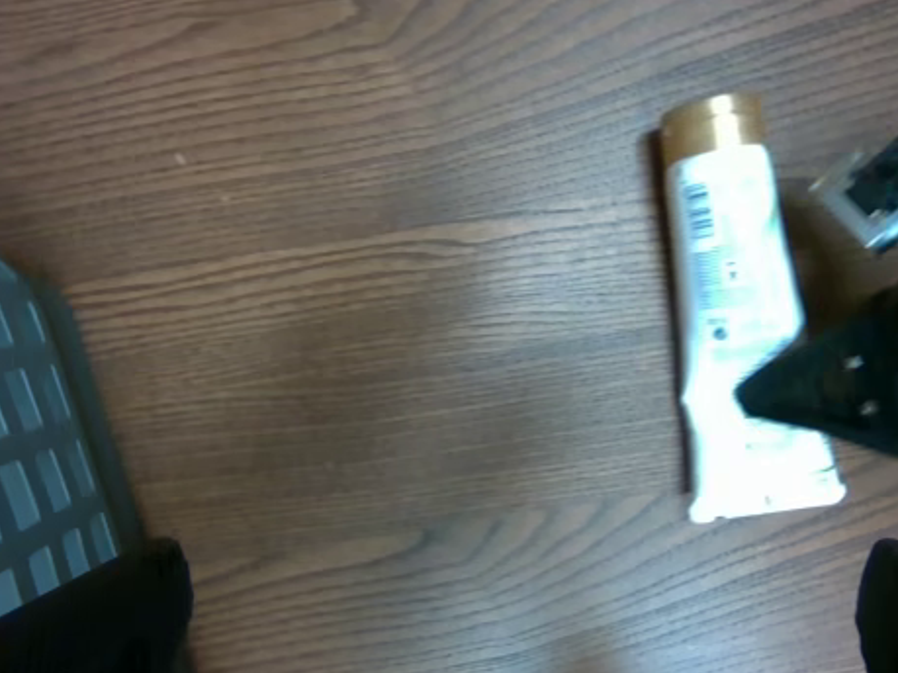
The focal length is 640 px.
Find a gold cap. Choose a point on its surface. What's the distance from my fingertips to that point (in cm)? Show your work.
Where the fingertips would meet: at (507, 575), depth ≈ 9.5 cm
Gold cap: at (717, 122), depth ≈ 29.5 cm
Ahead = object depth − fingertip depth = 29.5 − 9.5 = 20.0 cm
Right of the fingertips ≈ 9.6 cm
Down from the fingertips ≈ -14.0 cm
Distance = √(ahead² + right² + down²) = √(20.0² + 9.6² + (-14.0)²) = 26.2 cm
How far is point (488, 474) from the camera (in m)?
0.349
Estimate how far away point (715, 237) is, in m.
0.299
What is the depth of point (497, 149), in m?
0.335
